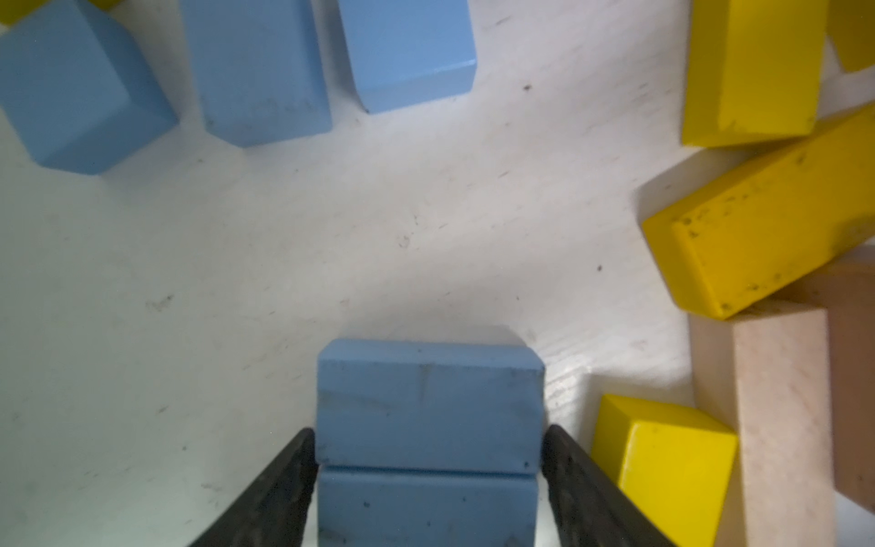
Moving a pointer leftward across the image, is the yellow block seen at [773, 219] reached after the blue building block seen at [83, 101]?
no
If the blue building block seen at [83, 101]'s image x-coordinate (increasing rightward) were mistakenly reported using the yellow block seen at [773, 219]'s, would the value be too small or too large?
too large
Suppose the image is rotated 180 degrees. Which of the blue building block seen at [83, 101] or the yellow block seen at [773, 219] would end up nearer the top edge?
the yellow block
